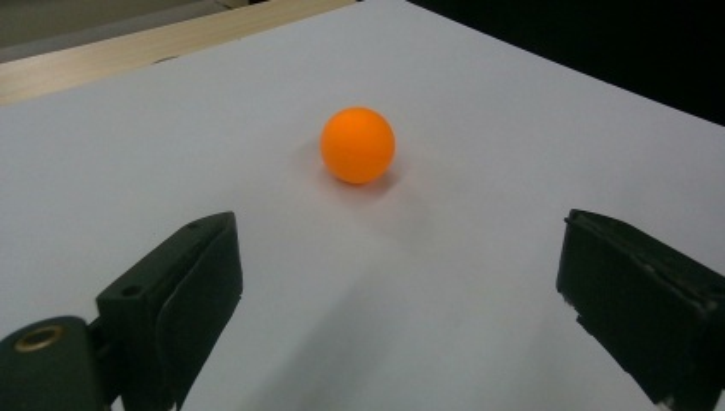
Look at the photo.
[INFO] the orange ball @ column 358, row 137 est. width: 3.7 centimetres
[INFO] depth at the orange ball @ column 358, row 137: 18.2 centimetres
